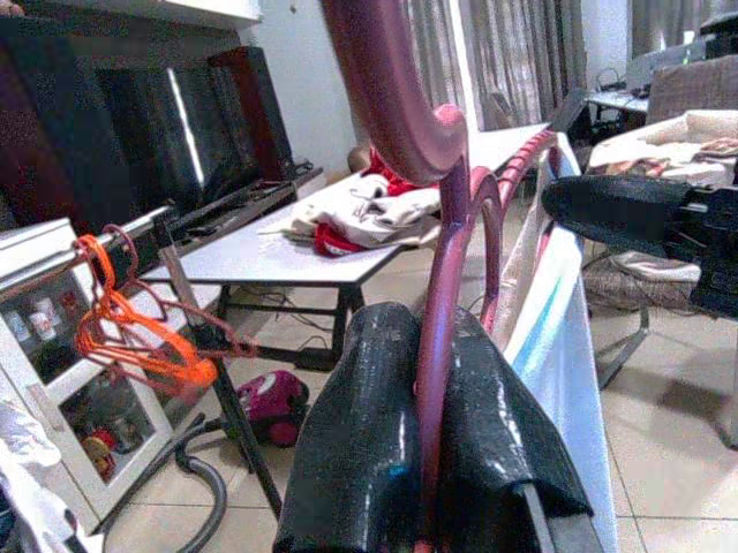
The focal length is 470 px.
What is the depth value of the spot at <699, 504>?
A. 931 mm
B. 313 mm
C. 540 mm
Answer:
A
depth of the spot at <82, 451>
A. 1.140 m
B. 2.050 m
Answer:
A
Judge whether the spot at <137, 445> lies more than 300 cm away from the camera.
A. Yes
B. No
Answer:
B
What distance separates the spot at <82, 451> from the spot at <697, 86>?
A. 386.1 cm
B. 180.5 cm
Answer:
B
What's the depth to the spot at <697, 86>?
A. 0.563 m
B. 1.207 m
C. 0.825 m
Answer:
B
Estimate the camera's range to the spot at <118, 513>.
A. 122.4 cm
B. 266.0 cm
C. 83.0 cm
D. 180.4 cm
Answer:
A
